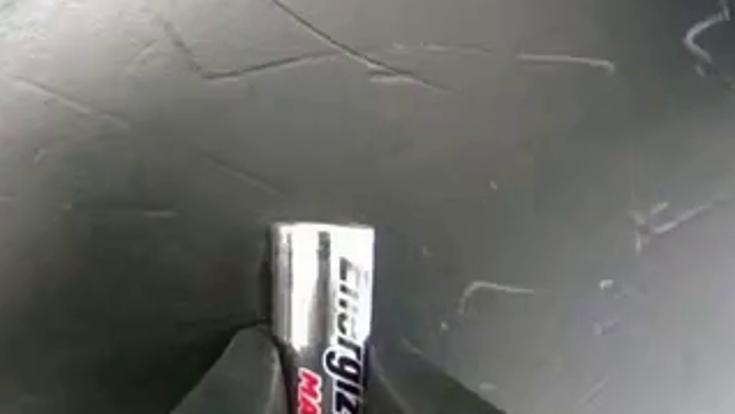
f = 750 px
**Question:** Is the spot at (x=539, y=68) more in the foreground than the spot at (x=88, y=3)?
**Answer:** No.

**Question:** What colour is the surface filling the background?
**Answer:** Dark grey

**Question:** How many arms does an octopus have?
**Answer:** An octopus has eight arms.

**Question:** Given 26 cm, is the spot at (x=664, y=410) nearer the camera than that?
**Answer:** Yes.

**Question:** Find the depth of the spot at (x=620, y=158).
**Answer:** 11.3 cm.

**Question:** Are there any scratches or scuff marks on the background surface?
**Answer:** Yes, there are several light marks and lines on it.

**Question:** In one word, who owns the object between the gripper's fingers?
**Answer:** Can't tell; the photo doesn't show who owns it.

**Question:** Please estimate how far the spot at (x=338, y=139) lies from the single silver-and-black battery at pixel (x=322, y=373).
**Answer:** 3.0 cm.

